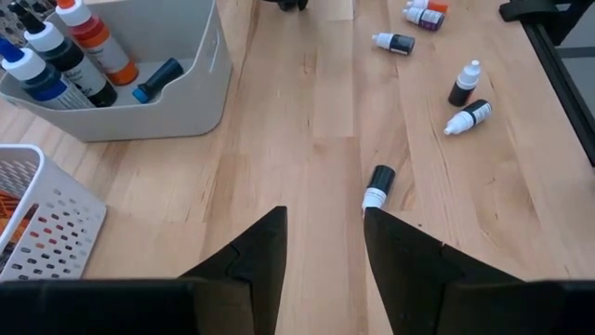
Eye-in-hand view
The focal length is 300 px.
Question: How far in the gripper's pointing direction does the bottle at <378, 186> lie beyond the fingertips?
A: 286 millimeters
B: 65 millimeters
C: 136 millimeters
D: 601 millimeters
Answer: C

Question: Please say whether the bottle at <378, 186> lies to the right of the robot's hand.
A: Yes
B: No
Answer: A

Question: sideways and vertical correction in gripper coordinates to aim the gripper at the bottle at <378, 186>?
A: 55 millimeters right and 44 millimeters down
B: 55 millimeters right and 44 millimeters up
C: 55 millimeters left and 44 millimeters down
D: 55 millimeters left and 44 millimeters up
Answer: A

